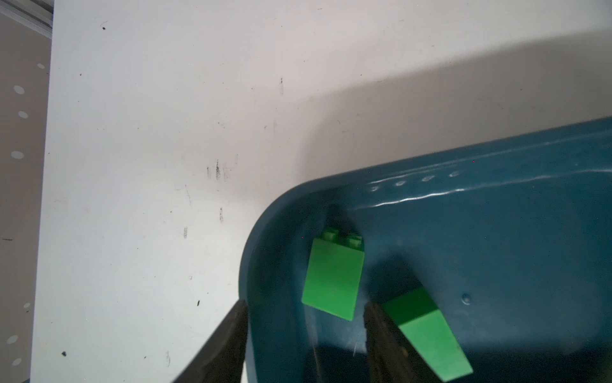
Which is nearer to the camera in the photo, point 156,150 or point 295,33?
point 295,33

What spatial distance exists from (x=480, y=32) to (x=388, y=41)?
0.191 ft

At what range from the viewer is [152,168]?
0.21 meters

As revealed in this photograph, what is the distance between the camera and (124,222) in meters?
0.22

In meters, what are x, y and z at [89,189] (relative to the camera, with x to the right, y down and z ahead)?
(-0.233, 0.003, 0.232)

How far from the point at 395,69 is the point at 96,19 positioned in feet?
1.09

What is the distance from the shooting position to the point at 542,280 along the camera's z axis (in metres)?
0.13

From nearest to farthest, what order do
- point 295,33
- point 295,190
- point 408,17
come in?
point 295,190 → point 408,17 → point 295,33

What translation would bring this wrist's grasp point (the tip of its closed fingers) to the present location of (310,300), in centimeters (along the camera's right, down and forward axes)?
(0.4, 1.4, 3.7)

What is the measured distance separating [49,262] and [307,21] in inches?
14.14

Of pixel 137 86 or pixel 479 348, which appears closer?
pixel 479 348

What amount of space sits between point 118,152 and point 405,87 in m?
0.28

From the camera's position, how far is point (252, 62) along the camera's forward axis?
190mm

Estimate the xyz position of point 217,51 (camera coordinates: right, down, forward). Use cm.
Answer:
(-8.2, -11.7, 20.0)

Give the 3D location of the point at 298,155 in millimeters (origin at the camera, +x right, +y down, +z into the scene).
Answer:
(-5, -23, 172)

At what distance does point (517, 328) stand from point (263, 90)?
9.28 inches

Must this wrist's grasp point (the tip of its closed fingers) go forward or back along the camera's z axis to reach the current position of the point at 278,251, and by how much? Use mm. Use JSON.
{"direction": "forward", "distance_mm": 45}

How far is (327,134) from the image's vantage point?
0.17m

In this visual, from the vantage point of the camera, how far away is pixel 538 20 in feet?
0.45

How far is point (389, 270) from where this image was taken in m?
0.15

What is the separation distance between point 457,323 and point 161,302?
24.0cm

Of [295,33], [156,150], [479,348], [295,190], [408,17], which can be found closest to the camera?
[295,190]

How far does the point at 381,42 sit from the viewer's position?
6.35 inches

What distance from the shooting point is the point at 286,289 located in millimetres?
149

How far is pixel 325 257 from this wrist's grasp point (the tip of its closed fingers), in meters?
0.04

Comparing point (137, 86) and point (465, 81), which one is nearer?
point (465, 81)

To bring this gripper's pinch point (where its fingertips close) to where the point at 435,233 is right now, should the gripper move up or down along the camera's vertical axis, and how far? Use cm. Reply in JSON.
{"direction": "up", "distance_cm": 2.2}
